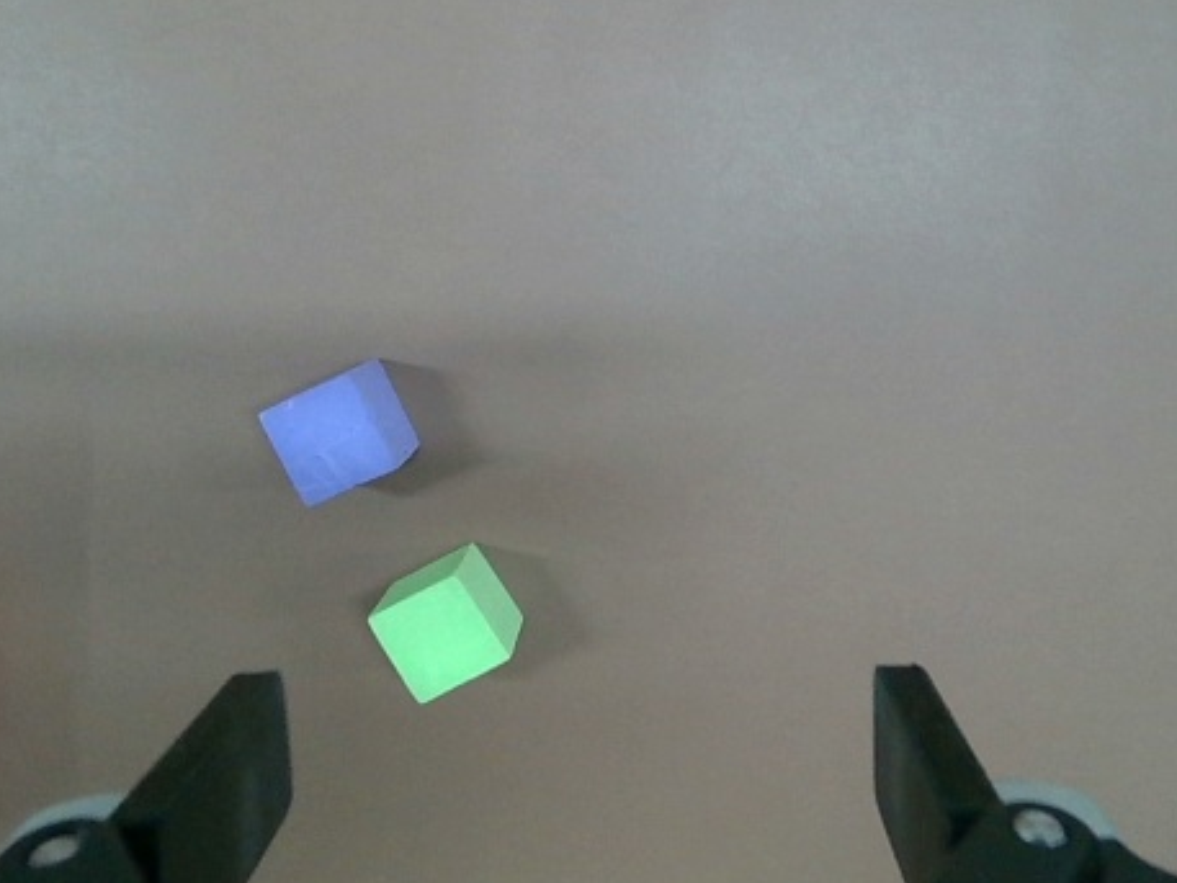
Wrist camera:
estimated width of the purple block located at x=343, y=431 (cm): 7
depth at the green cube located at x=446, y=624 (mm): 561
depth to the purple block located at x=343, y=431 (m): 0.55
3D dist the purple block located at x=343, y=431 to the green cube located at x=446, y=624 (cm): 12
